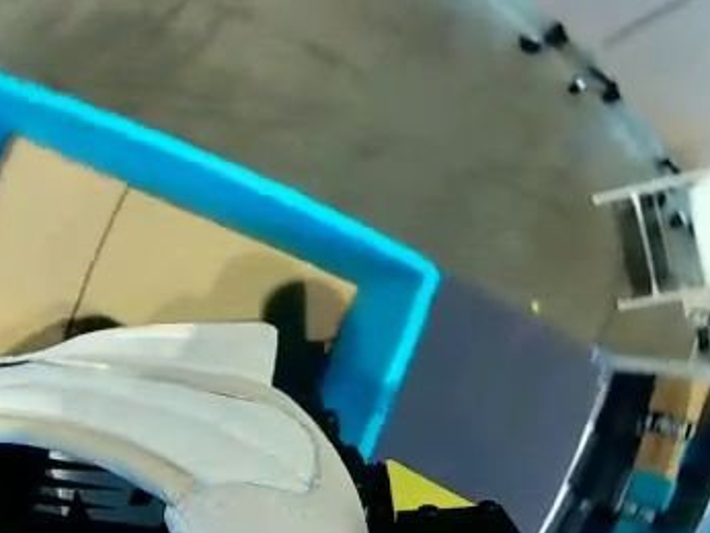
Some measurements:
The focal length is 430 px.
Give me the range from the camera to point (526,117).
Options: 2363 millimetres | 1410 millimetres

1410 millimetres

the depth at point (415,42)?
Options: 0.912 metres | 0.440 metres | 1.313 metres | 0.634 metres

1.313 metres

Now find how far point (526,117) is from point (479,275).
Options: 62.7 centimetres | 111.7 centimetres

62.7 centimetres

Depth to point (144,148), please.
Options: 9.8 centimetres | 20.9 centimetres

20.9 centimetres

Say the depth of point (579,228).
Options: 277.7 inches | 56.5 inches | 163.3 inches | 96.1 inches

56.5 inches

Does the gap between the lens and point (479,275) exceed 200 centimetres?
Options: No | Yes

No

